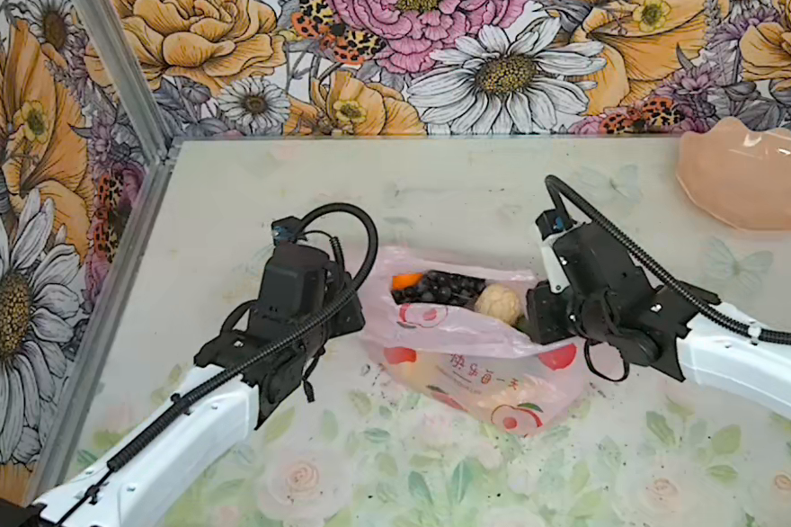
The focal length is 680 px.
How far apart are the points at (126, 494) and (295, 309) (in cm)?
22.8
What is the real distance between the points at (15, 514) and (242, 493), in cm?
45.2
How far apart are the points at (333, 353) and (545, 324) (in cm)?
36.1
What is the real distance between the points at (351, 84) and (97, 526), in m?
0.862
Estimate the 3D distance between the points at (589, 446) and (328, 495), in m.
0.335
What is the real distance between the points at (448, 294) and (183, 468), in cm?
50.4
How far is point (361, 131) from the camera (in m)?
1.284
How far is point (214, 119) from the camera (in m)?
1.244
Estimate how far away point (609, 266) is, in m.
0.658
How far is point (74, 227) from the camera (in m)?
1.004
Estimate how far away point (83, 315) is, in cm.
103.3
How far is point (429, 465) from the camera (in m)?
0.875
